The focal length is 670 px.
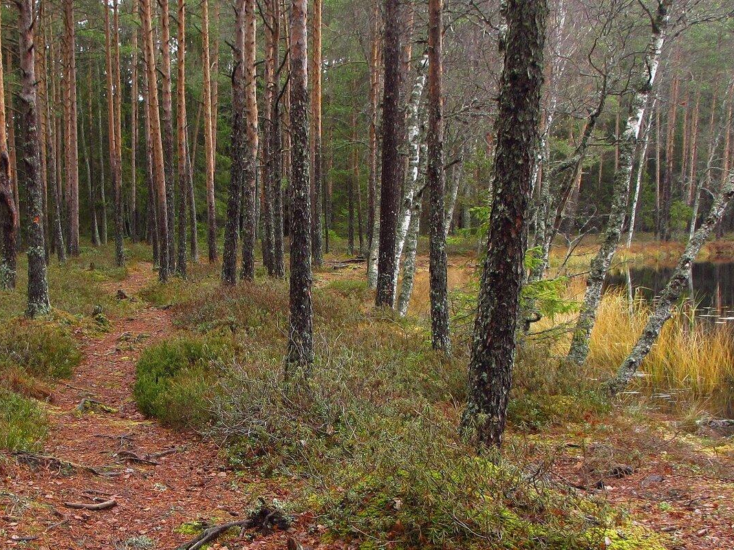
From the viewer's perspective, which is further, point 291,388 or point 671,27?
point 671,27

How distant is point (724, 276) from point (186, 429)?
88.4 feet

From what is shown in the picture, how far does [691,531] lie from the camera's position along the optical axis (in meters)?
5.10

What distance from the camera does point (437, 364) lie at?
30.5 feet

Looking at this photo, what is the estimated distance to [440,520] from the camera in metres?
4.27

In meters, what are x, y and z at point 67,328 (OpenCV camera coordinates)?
(-5.57, 1.00, 11.72)

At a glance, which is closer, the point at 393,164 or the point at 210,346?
the point at 210,346

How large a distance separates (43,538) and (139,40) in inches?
1106

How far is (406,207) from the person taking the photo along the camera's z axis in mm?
14780

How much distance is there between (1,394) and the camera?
23.4 ft

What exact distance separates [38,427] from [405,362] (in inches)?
185

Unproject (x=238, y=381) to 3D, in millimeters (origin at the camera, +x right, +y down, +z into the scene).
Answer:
(-1418, 1176, 7215)

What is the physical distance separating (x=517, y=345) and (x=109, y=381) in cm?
603

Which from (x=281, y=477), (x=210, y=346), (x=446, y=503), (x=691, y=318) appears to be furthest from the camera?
(x=691, y=318)

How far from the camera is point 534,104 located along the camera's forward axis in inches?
213

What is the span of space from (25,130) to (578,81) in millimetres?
16122

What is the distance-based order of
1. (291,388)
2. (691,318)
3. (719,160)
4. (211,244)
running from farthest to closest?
1. (719,160)
2. (211,244)
3. (691,318)
4. (291,388)

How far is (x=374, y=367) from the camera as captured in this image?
307 inches

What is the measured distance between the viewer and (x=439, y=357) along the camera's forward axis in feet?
31.6

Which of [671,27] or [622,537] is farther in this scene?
[671,27]

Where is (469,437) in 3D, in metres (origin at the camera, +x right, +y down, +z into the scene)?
(0.78, 1.29, 5.51)

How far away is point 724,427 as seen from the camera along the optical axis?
31.4 ft

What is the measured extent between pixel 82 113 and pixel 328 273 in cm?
1674
